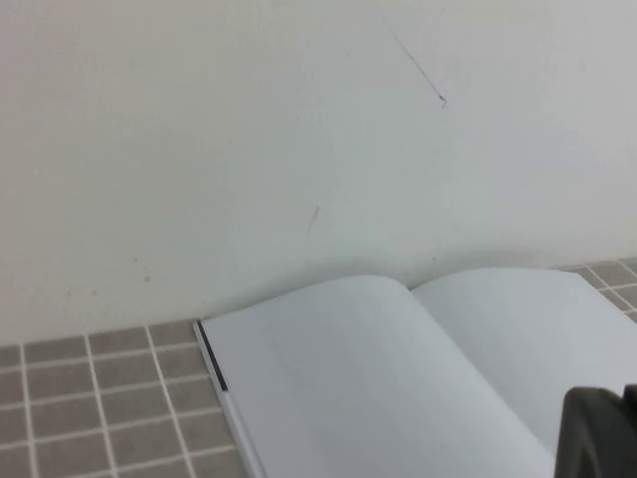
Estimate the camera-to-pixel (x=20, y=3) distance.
427mm
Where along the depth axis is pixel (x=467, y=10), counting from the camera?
547mm
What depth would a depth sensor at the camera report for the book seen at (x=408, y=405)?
546mm
